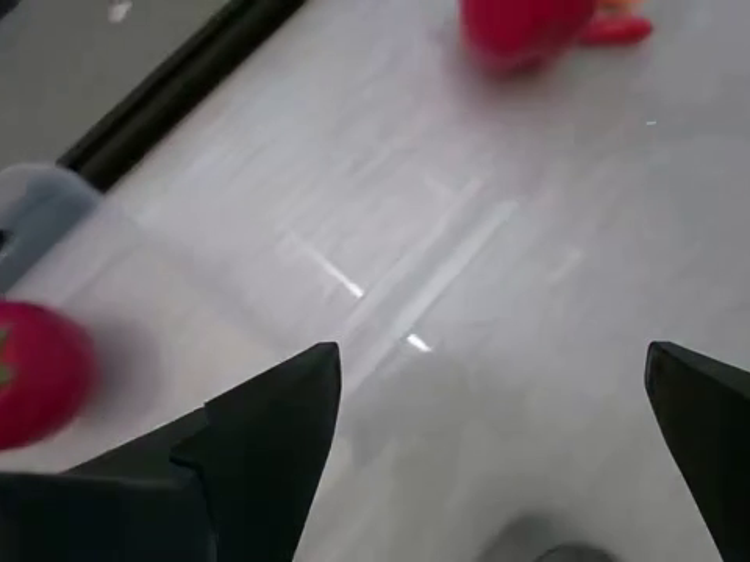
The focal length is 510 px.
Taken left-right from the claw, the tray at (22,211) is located 0.20 m to the left.
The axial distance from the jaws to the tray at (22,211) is 0.12 m.
